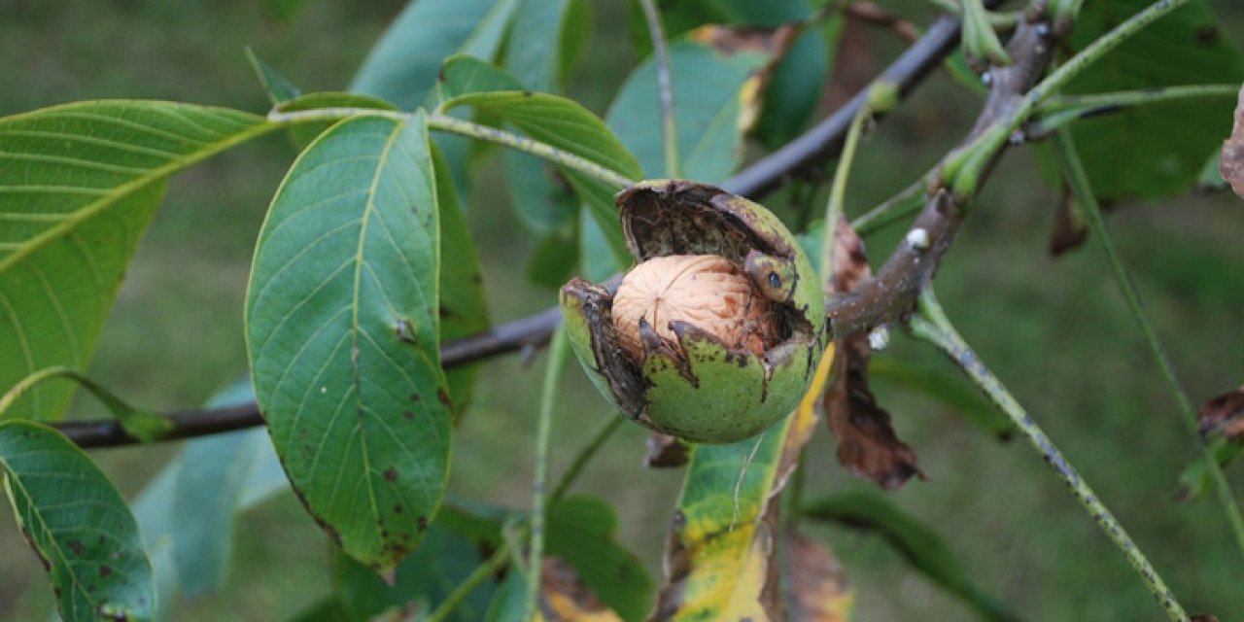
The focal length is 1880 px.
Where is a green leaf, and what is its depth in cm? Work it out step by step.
Pixel: (355, 333)
Opposite edges: (347, 120), (369, 565)
Span in the image = sqrt((369 - 347)^2 + (565 - 120)^2) = 446 px
Physical span: about 9.2 cm
Distance = focal length * physical span / span in the image = 1880 * 9.2 / 446 = 38.8 cm
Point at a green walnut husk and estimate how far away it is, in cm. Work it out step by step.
Pixel: (698, 355)
Opposite edges: (698, 183), (708, 442)
Span in the image = sqrt((708 - 698)^2 + (442 - 183)^2) = 259 px
Physical span: about 4.6 cm
Distance = focal length * physical span / span in the image = 1880 * 4.6 / 259 = 33.4 cm
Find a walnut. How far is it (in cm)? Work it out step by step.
Pixel: (692, 303)
Opposite edges: (614, 296), (772, 311)
Span in the image = sqrt((772 - 614)^2 + (311 - 296)^2) = 159 px
Physical span: about 2.8 cm
Distance = focal length * physical span / span in the image = 1880 * 2.8 / 159 = 33.1 cm
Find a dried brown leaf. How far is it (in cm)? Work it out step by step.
Pixel: (855, 392)
Opposite edges: (840, 221), (878, 482)
Span in the image = sqrt((878 - 840)^2 + (482 - 221)^2) = 264 px
Physical span: about 5.7 cm
Distance = focal length * physical span / span in the image = 1880 * 5.7 / 264 = 40.6 cm
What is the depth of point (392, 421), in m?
0.390
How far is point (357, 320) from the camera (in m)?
0.388
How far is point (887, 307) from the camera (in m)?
0.369
